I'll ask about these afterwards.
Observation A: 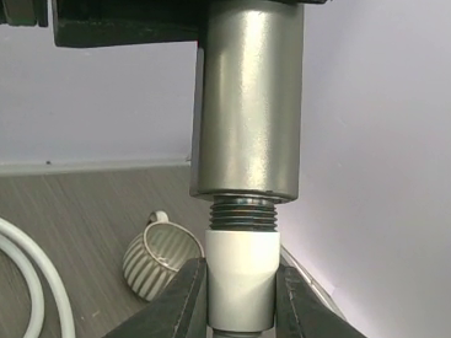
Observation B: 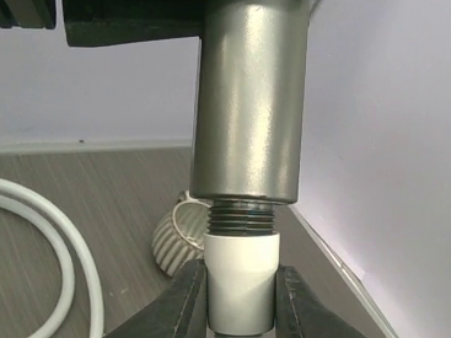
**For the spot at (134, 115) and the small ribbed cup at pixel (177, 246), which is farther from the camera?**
the spot at (134, 115)

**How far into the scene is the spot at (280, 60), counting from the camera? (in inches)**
5.3 inches

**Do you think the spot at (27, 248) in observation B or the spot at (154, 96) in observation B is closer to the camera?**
the spot at (27, 248) in observation B

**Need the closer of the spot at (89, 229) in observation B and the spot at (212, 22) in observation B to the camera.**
the spot at (212, 22) in observation B

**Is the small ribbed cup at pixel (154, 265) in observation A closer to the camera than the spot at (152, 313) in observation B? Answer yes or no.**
no

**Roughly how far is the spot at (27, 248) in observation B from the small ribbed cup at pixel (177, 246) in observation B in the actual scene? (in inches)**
6.8 inches

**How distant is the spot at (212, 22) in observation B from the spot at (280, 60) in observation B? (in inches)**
0.9 inches

